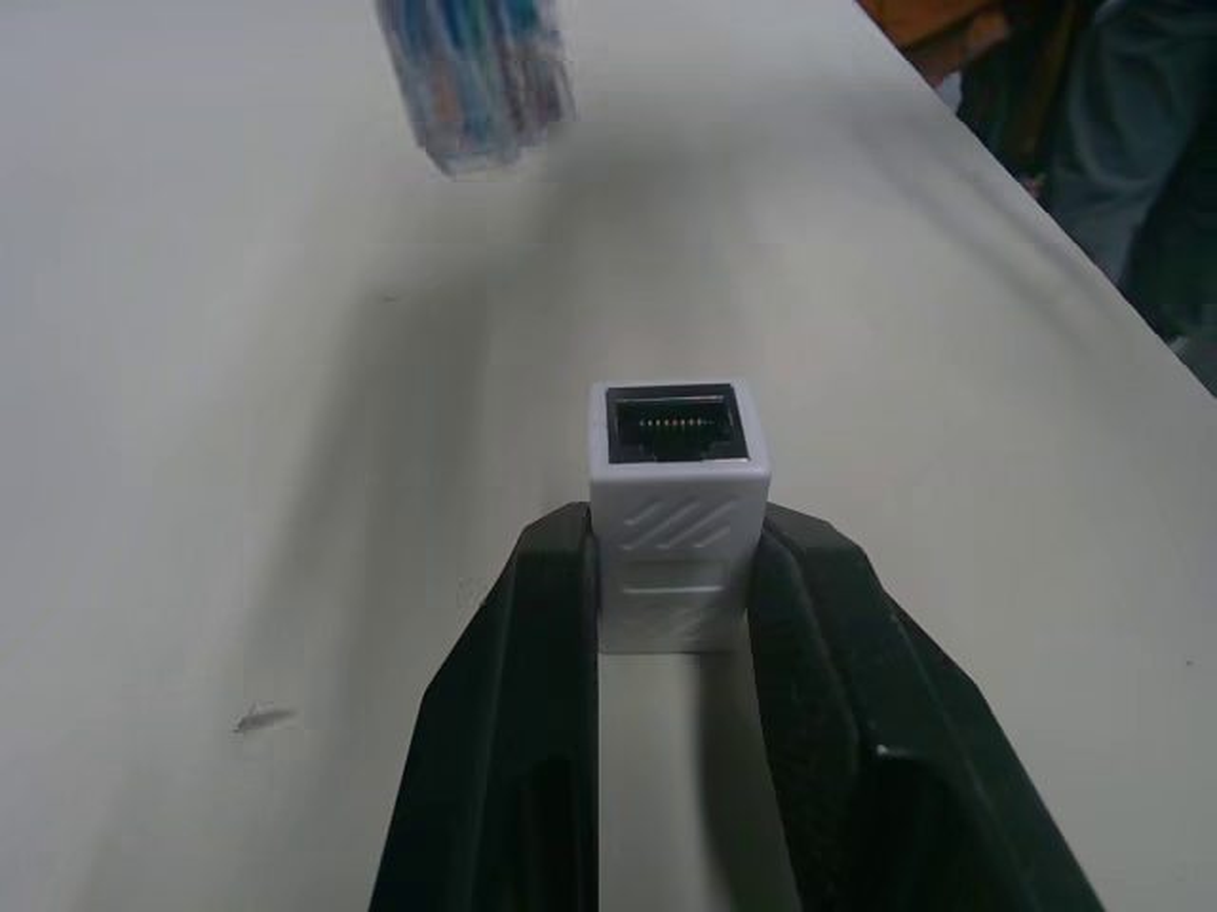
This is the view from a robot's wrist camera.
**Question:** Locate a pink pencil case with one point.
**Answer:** I can't see the pink pencil case here.

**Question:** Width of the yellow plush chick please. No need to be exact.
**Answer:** I can't tell, because I don't see any yellow plush chick.

**Question:** How much distance separates the camera from the white coupler? No need to be exact.
**Answer:** About 8 cm.

